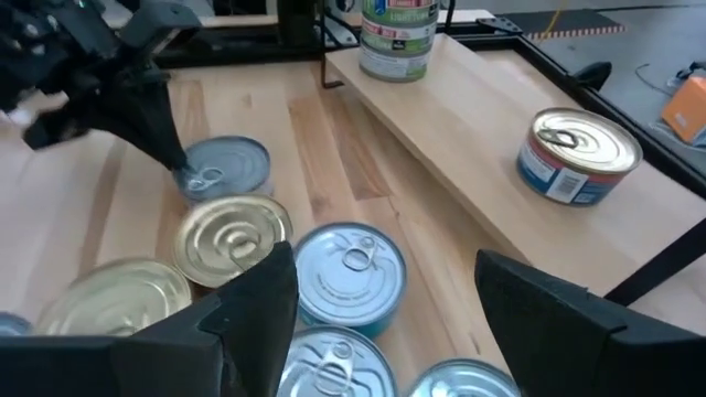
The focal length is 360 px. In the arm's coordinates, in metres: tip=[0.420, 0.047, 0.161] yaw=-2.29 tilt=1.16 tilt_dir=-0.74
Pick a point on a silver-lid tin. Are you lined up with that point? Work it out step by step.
Silver-lid tin: pixel (352, 274)
Going straight down, the gripper lands: below the picture
Error right in the picture ≈ -0.009 m
Error up in the picture ≈ 0.084 m
Picture right, in the arm's axes = (cos(yaw), sin(yaw)) = (cos(-2.29), sin(-2.29)) = (-0.659, -0.752)
Picture up, in the arm's axes = (-sin(yaw), cos(yaw)) = (0.752, -0.659)
Move = error right × picture right + error up × picture up = -0.009 × (-0.659, -0.752) + 0.084 × (0.752, -0.659) = (0.069, -0.049) m
Goal = tip + move = (0.420, 0.047) + (0.069, -0.049) = (0.489, -0.002) m
Distance to move = √(0.069² + (-0.049)²) = 0.085 m
Lined up (within 0.02 m)? 0.085 ≥ 0.02, so no
